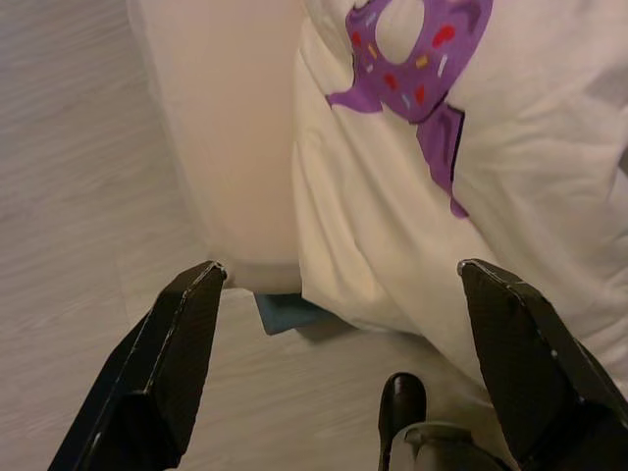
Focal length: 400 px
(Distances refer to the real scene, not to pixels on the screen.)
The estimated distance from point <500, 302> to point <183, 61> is 360 millimetres.
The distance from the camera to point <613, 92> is 129 millimetres.
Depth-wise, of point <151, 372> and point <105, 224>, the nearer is point <151, 372>.
